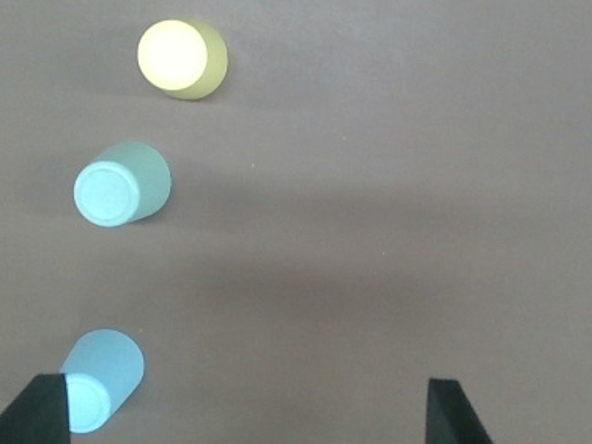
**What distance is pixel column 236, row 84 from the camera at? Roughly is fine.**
57 centimeters

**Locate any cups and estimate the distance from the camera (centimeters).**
column 107, row 372, 57 centimeters

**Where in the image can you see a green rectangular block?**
not in the image

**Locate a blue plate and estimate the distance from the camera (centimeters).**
no blue plate visible

